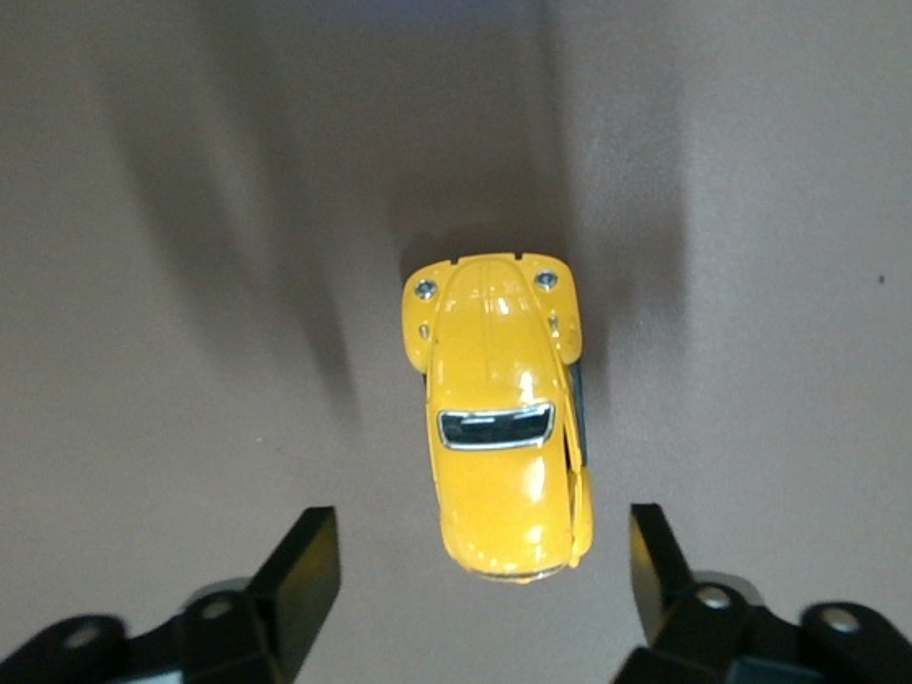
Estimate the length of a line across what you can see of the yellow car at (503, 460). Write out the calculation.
Physical size: about 8.2 cm
Edges: (485, 256), (515, 582)
Size in the image = sqrt((515 - 485)^2 + (582 - 256)^2) = 327 px
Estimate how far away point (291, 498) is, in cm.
20.6
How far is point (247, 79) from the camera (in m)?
0.161
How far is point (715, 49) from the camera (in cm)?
15.8
